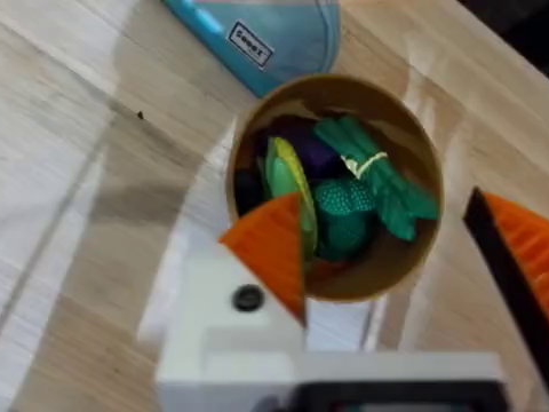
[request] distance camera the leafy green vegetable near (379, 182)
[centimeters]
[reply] Roughly 25.7 cm from the viewpoint.
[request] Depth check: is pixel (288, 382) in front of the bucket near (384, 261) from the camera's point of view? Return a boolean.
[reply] True
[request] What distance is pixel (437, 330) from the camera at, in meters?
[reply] Depth: 0.339 m.
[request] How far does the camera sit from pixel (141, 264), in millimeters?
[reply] It's roughly 289 mm from the lens.
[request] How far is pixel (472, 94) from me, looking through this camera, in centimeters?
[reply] That's 38.0 cm.
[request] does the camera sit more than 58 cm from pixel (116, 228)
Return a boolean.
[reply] False
